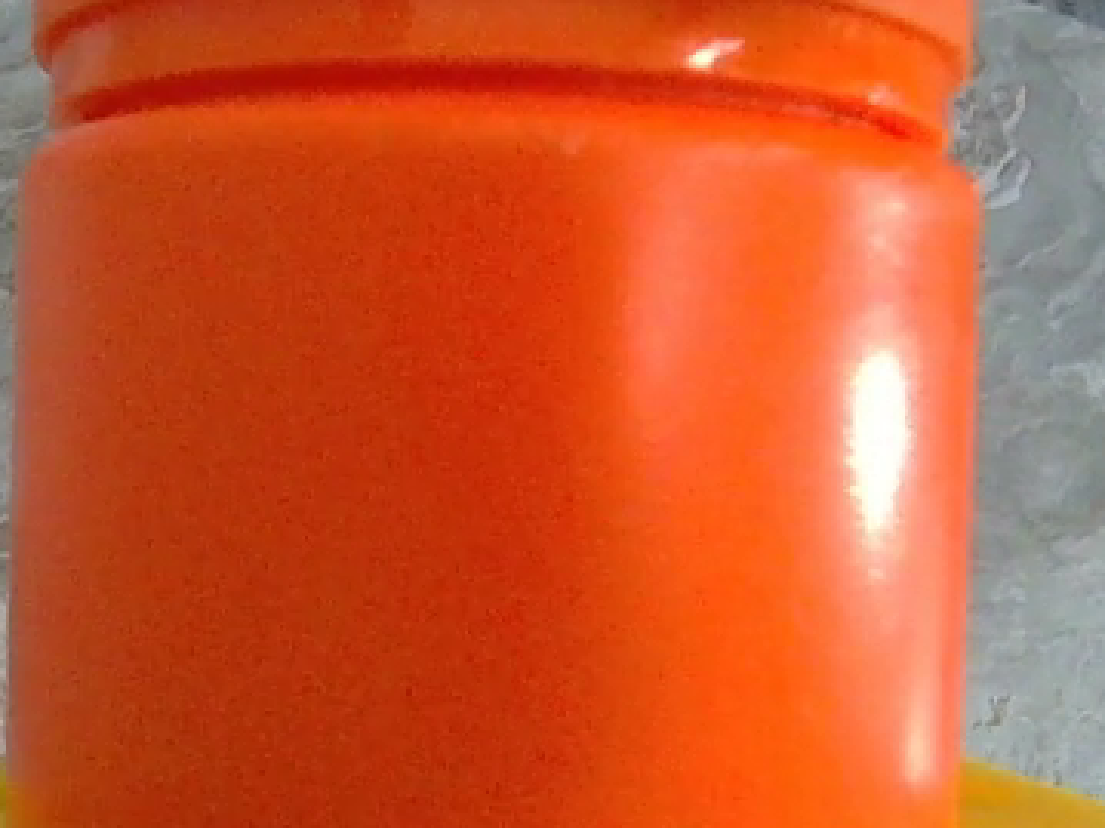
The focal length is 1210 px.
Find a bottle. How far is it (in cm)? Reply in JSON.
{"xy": [497, 367], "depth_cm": 4.9}
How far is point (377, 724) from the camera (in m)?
0.051
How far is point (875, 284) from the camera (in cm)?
5.4
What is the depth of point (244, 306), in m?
0.051
